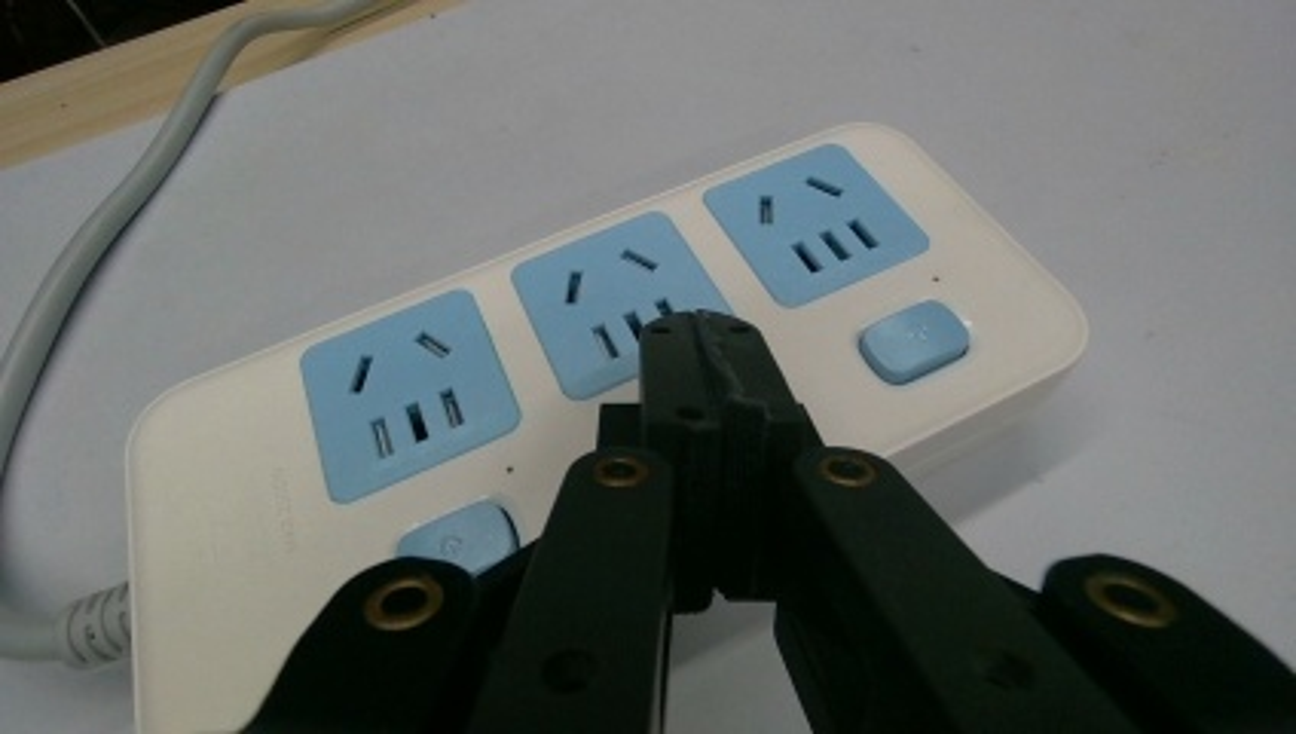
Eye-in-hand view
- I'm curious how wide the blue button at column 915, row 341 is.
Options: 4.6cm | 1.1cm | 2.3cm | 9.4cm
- 1.1cm
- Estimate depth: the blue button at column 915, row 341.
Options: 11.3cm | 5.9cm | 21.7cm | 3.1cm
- 11.3cm
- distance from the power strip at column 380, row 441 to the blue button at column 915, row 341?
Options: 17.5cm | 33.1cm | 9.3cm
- 9.3cm
